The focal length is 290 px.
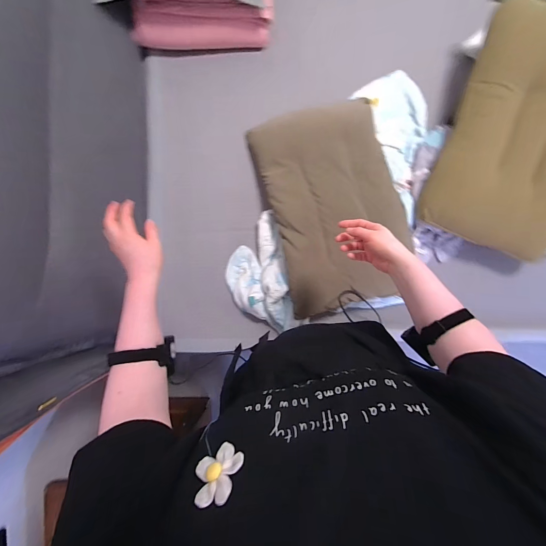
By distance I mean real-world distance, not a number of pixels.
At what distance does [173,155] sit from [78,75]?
31.7cm

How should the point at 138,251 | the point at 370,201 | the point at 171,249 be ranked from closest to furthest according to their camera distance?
the point at 138,251, the point at 370,201, the point at 171,249

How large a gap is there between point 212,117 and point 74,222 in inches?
22.06

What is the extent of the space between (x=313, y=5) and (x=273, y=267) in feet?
3.612

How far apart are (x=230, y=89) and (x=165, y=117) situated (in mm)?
262

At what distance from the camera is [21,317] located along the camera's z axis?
26.79 inches

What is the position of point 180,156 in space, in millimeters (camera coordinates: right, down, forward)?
(-306, -385, 942)

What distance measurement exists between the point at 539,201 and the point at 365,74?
854 mm

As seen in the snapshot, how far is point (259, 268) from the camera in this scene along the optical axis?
0.983 meters

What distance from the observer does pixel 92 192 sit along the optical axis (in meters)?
0.880

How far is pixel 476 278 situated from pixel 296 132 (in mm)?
779

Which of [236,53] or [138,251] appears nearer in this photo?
[138,251]

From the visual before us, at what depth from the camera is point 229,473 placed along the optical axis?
239 millimetres

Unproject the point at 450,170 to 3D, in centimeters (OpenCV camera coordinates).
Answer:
(56.4, -32.5, 90.8)

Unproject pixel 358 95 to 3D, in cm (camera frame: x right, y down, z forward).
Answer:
(30.7, -64.2, 103.1)

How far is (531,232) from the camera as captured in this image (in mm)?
873

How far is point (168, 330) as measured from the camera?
3.062ft

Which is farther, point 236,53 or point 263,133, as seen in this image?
point 236,53

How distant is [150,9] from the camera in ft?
2.893

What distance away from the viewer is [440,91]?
111.7 cm

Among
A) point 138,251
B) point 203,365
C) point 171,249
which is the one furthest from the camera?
point 171,249

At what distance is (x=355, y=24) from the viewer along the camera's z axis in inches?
45.74

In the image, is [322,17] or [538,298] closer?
[538,298]
